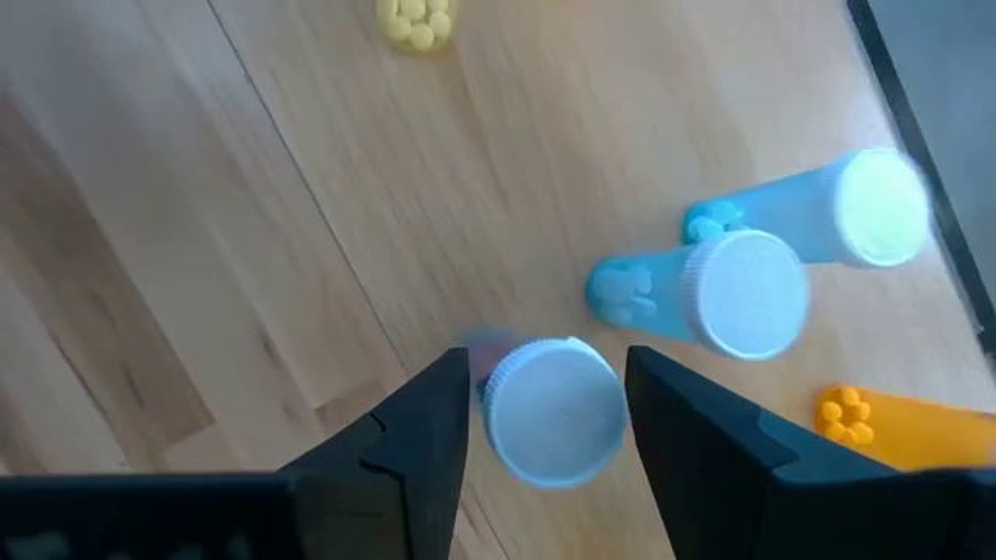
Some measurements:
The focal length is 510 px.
When the gripper slides sideways to push the orange bottle at (911, 420), which side of the gripper trails, right or left, from the camera's view?

left

If this photo were flipped top to bottom, would the orange bottle at (911, 420) appear to the right or left of the bluish bottle at (548, 409)?

right

To bring the camera into contact with one of the bluish bottle at (548, 409) or the orange bottle at (911, 420), which needs less travel?

the bluish bottle

To bring the camera into contact with one of the orange bottle at (911, 420) or the bluish bottle at (548, 409), which needs more travel?

the orange bottle

